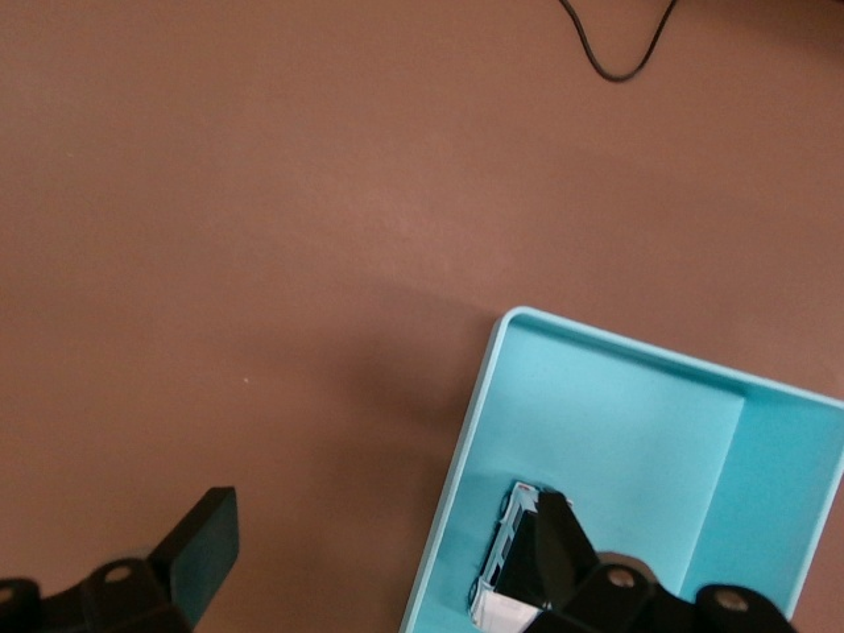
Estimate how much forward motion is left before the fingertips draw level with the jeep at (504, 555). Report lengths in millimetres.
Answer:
208 millimetres.
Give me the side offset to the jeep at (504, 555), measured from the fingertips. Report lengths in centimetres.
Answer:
Right 7.3 centimetres.
